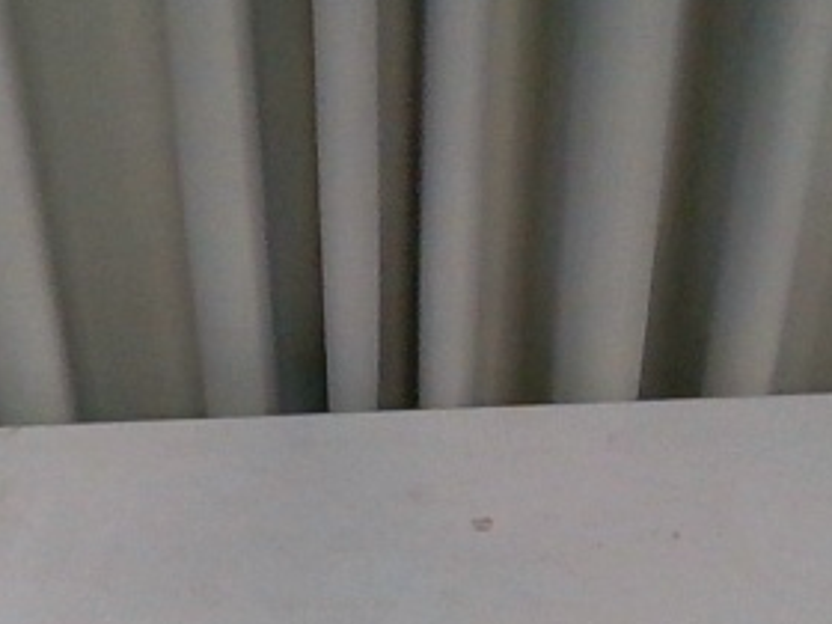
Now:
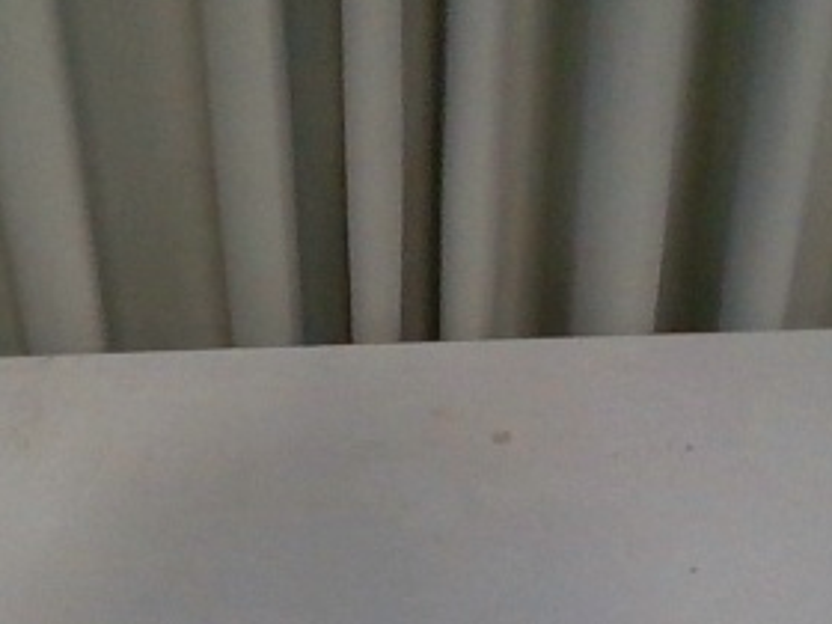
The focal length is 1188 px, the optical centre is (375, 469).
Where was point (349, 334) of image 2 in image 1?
[324, 397]
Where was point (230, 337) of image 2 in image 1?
[202, 400]
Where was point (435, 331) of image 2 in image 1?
[413, 393]
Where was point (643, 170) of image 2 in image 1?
[628, 237]
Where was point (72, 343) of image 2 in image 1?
[38, 408]
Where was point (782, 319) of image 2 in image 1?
[769, 383]
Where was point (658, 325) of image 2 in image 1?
[642, 386]
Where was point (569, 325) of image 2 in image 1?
[551, 387]
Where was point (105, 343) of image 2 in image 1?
[72, 408]
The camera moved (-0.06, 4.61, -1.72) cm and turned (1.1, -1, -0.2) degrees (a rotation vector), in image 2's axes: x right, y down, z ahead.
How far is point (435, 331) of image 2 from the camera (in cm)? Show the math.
Same point in image 1: (413, 393)
Lens distortion: small
With the camera's turn undone = (413, 393) rotated by (-1.1, 1, 0.2) degrees = (434, 416)
Parallax in y = 416 - 331 = 85 px
Pixels from centre = 416 - 469 = -53 px
Depth = (focal length × move down - pixels from centre × move ahead) / parallax = (1188 × 4.61 - (-53) × (-1.72)) / 85 = (5476.68 - 91.16) / 85 = 5385.52 / 85 = 63.4 cm
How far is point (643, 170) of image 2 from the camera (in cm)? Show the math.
Same point in image 1: (628, 237)
Lens distortion: small
With the camera's turn undone = (628, 237) rotated by (-1.1, 1, 0.2) degrees = (650, 261)
Parallax in y = 261 - 170 = 91 px
Pixels from centre = 261 - 469 = -208 px
Depth = (focal length × move down - pixels from centre × move ahead) / parallax = (1188 × 4.61 - (-208) × (-1.72)) / 91 = (5476.68 - 357.76) / 91 = 5118.92 / 91 = 56.3 cm
